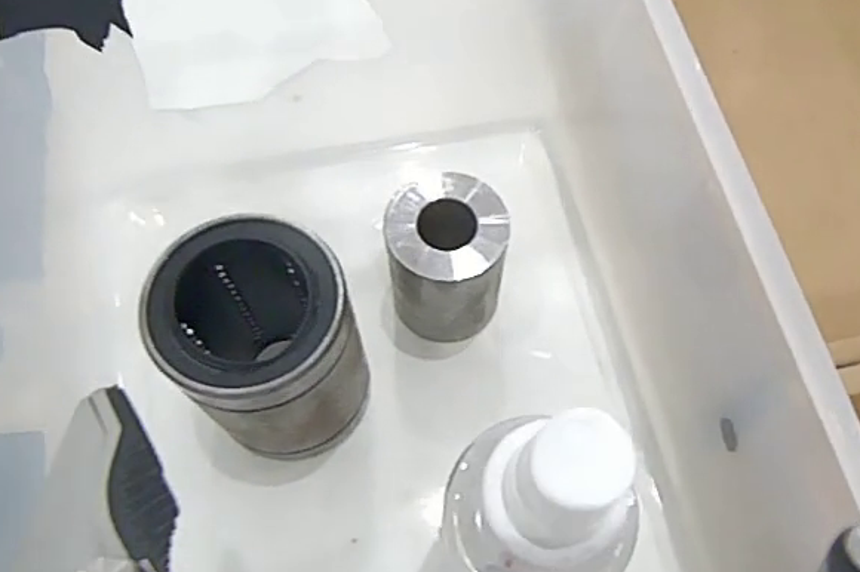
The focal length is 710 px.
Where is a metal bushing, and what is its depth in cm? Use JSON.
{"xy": [248, 320], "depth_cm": 21.6}
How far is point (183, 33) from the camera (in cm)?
21.1
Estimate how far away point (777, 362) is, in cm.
16.2
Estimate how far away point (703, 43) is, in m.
0.311
